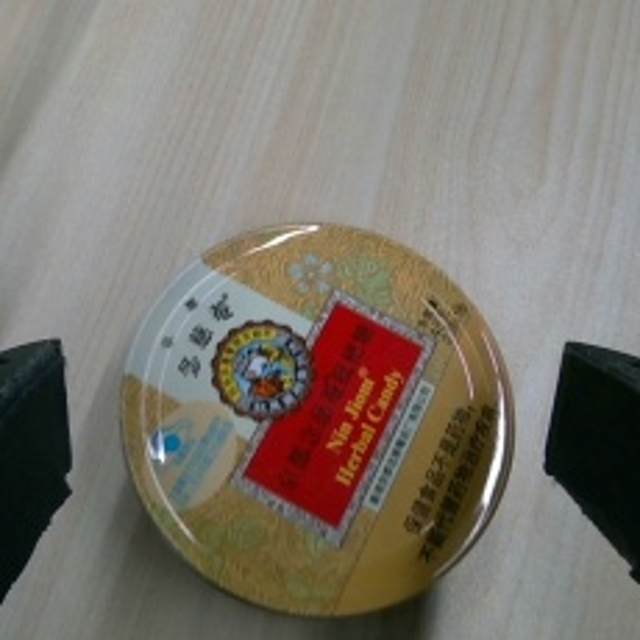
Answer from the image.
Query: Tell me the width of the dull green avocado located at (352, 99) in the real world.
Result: I can't answer that: there isn't a dull green avocado in the photo.
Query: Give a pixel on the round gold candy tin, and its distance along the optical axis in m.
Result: (315, 418), 0.105 m
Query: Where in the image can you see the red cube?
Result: I don't see any red cube in this image.
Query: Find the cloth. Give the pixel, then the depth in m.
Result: I can't see the cloth here.
